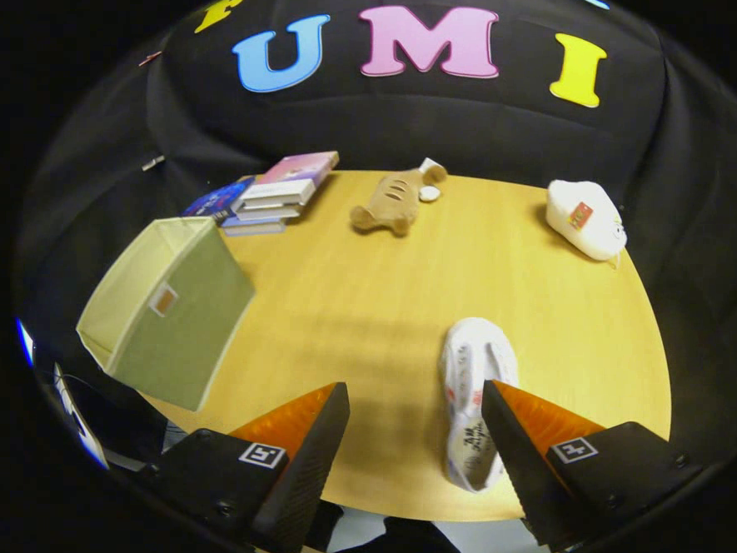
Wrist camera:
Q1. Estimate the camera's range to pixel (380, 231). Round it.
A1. 53 cm

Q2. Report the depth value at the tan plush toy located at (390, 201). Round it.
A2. 50 cm

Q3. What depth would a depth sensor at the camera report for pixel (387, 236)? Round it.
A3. 52 cm

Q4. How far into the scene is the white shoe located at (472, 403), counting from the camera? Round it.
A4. 22 cm

